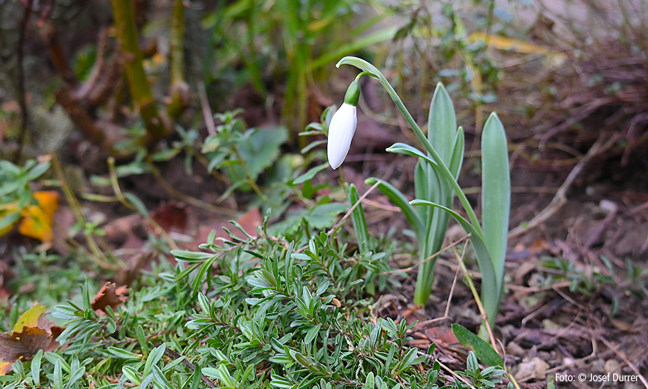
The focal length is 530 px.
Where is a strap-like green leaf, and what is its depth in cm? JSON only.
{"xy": [495, 193], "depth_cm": 18.7}
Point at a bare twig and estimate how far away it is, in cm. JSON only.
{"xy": [565, 187], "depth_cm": 27.8}
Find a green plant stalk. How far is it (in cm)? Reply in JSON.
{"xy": [445, 173], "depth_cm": 16.8}
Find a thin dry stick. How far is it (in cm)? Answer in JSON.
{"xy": [80, 218], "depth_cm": 27.3}
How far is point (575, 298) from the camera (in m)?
0.225
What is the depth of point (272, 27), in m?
0.395
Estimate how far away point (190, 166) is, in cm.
34.1
